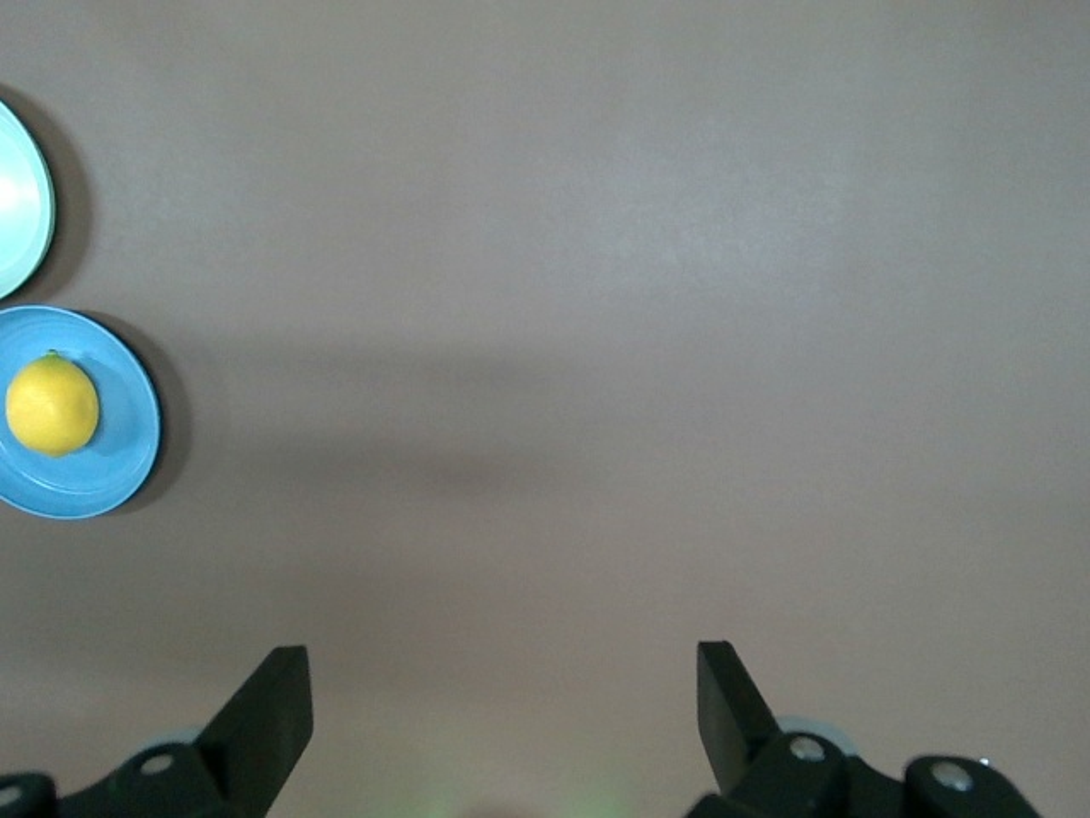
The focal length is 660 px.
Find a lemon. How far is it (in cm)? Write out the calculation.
Position in the image: (51, 408)
Endpoints: (20, 440), (85, 375)
Span in pixels = √((85 - 20)² + (440 - 375)²) = 92 px
Real span ≈ 7.5 cm
Distance from the camera = focal length · real span / span in pixels = 660 · 7.5 / 92 = 53.8 cm
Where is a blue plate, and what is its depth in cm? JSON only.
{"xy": [80, 484], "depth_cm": 62.5}
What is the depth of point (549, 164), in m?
0.556
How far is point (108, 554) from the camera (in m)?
0.649
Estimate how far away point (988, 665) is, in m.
0.627
